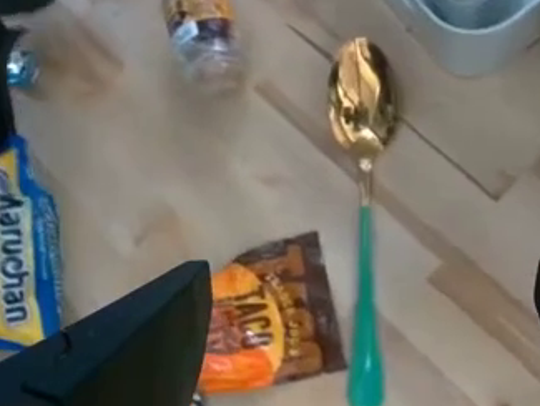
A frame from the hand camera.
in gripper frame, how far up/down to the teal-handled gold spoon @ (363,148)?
Move the gripper 2.6 cm down.
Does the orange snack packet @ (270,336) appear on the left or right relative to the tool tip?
Looks like left.
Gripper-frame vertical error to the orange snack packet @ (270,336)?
Move the gripper 12.6 cm down.
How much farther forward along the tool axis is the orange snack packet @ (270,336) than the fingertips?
16.4 cm or so.
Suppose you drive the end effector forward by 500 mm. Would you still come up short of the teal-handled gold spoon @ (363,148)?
no
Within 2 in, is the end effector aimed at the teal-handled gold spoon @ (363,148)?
yes
